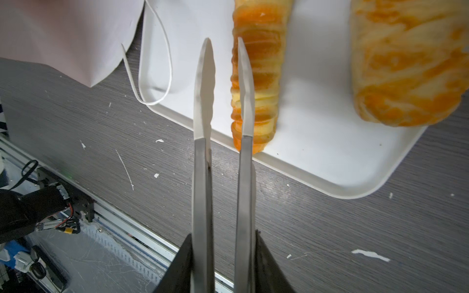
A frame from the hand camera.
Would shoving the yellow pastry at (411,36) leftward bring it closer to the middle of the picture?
yes
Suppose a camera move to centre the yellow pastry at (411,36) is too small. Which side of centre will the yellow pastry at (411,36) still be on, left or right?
right
